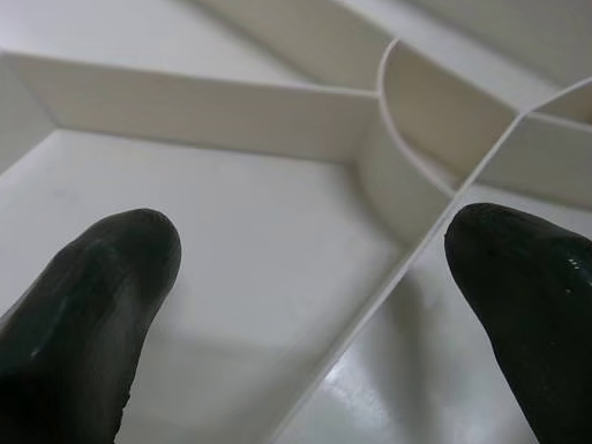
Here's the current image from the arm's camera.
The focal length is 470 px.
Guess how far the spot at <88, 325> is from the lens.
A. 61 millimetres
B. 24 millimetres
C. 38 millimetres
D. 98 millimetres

A. 61 millimetres

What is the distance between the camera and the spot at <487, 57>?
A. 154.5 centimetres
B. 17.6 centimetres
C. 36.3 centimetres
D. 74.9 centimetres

B. 17.6 centimetres

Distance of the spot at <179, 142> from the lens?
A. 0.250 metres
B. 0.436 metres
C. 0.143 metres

C. 0.143 metres

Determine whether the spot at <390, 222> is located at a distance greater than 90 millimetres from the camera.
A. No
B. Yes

B. Yes

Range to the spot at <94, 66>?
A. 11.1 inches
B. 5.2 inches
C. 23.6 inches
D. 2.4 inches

B. 5.2 inches

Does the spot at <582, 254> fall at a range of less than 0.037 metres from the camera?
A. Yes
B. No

B. No

